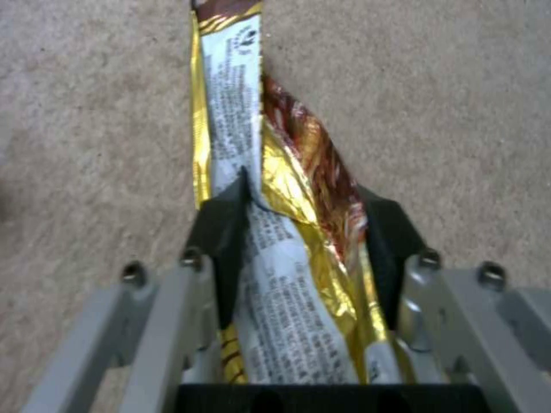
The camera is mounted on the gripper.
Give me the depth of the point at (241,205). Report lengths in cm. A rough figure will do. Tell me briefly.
The point at (241,205) has a depth from the camera of 12 centimeters.
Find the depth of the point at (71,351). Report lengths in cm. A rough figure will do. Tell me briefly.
In camera coordinates, the point at (71,351) has a depth of 6 centimeters.
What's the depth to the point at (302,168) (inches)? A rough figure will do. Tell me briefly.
Relative to the camera, the point at (302,168) sits at a depth of 5 inches.
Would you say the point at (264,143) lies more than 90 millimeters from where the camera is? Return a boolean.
true
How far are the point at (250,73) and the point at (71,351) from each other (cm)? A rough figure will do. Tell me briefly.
Measured point to point, the point at (250,73) and the point at (71,351) are 11 centimeters apart.
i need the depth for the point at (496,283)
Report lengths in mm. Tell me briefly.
The point at (496,283) is at a depth of 75 millimeters.
